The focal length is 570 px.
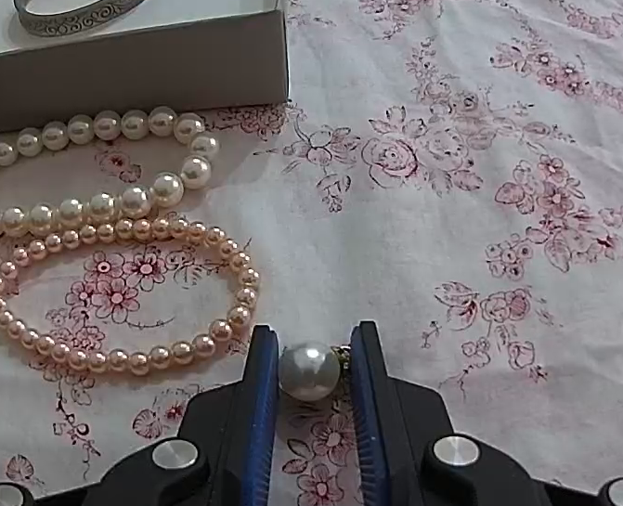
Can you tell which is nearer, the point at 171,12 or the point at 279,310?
the point at 279,310

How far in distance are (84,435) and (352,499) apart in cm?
6.2

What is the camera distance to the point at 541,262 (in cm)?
14.3

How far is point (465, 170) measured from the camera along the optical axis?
16.2 cm

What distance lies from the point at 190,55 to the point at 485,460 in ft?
0.444

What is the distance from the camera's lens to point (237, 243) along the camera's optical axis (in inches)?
5.90

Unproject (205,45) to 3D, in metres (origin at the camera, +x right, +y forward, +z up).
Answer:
(-0.031, 0.156, 0.059)

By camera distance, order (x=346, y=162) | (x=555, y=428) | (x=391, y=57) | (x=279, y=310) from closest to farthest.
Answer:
(x=555, y=428) < (x=279, y=310) < (x=346, y=162) < (x=391, y=57)

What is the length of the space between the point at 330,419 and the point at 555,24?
17.9cm

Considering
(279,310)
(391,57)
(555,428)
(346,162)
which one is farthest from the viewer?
(391,57)

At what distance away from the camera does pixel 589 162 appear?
6.40 inches

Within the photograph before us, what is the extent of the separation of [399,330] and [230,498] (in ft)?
0.237

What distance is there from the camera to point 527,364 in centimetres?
12.7

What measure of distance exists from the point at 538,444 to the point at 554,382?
1.6cm

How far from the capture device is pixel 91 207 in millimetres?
152

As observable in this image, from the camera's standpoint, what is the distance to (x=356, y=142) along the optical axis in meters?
0.170

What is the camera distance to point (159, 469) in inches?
2.87

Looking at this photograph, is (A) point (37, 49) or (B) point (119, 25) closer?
(A) point (37, 49)

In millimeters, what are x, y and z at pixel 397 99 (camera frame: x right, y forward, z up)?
(28, 181, 50)

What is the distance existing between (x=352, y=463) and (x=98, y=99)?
13.1 centimetres

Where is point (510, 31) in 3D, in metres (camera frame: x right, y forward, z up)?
(0.078, 0.203, 0.086)

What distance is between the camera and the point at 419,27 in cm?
20.5
